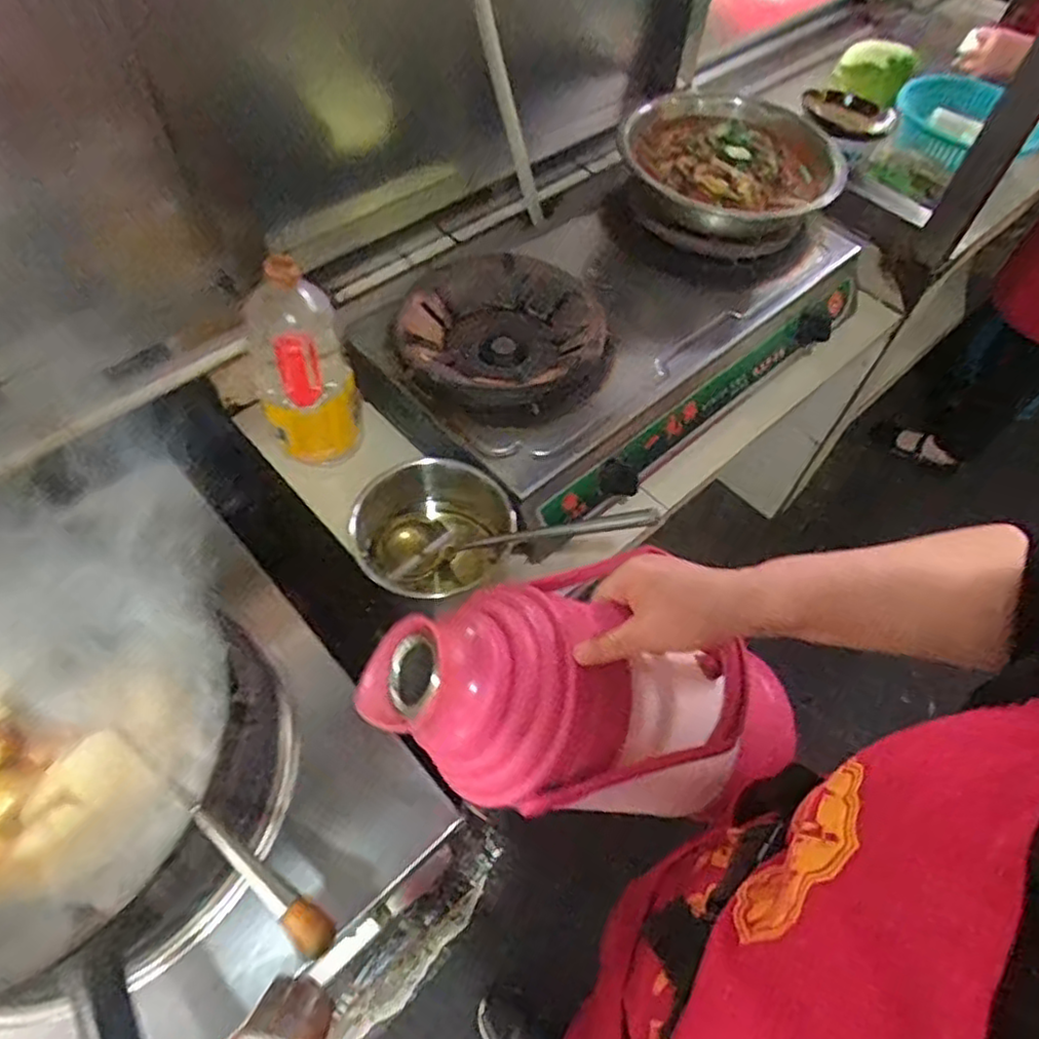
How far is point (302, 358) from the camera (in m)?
0.769
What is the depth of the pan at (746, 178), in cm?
96.5
